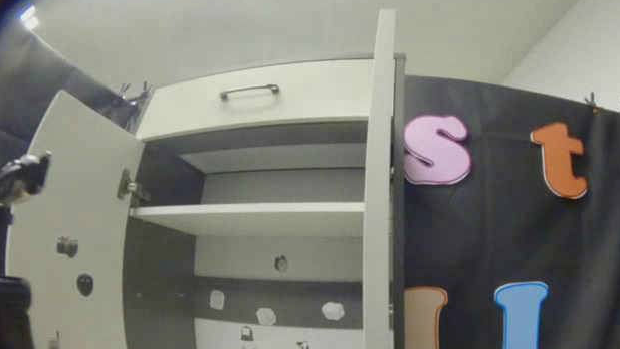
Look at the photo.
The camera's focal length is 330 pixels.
From where this photo was taken, how far away is the spot at pixel <583, 28>, in cm?
116.1
Estimate the real-world distance between the spot at pixel <316, 29> and the spot at pixel <295, 326>. [cm]
206.6
From the camera, how far is the spot at pixel <518, 208>, in cm?
66.4
Relative to the camera, is the spot at pixel <295, 326> farther off than the spot at pixel <316, 29>?
No.
The spot at pixel <426, 32> vs the spot at pixel <349, 255>: is the first one farther from the camera?
Yes.
In this image, is the spot at pixel <457, 343> over 80 cm away from the camera?
No.
